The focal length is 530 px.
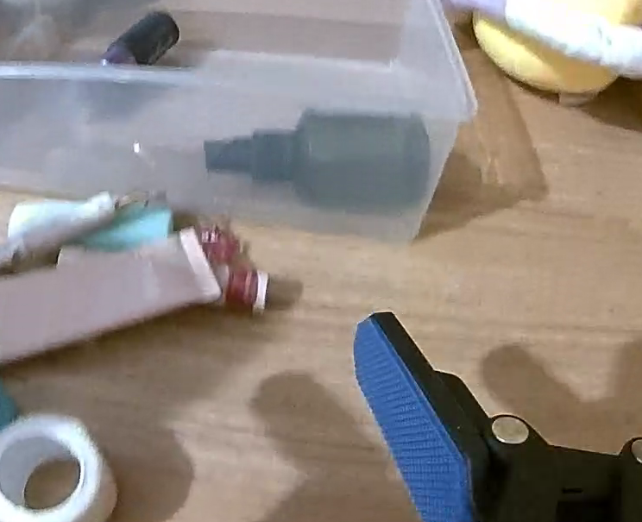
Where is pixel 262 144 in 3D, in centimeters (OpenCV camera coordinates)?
(-2.1, -4.4, 19.7)

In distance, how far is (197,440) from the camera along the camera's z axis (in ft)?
0.56

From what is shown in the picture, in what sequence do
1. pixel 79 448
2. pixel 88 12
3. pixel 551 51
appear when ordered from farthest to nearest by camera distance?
pixel 88 12, pixel 551 51, pixel 79 448

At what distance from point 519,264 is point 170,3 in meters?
0.26

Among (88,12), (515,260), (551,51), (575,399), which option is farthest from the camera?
(88,12)

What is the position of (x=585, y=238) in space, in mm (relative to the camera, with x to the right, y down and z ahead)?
(138, -6, 252)

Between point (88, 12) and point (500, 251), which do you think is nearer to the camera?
point (500, 251)

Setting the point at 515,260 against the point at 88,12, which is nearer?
the point at 515,260

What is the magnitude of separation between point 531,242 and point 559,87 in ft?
0.39

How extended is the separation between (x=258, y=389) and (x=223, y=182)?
8.5 cm

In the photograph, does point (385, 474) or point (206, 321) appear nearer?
point (385, 474)

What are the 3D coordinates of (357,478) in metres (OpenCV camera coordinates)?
(0.016, 0.072, 0.170)

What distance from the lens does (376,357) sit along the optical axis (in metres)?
0.11

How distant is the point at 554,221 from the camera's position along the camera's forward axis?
0.844 ft

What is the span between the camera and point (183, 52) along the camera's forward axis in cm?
32.0

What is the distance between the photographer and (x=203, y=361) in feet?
0.62

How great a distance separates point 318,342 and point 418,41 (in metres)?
0.17

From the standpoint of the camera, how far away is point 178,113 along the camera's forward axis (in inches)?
7.31

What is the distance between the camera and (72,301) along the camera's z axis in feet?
0.57

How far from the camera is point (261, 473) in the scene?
0.547ft

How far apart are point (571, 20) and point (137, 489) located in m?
0.29

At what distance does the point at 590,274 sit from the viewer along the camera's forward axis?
0.24 meters

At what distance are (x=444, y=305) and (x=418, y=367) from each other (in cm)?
12.2
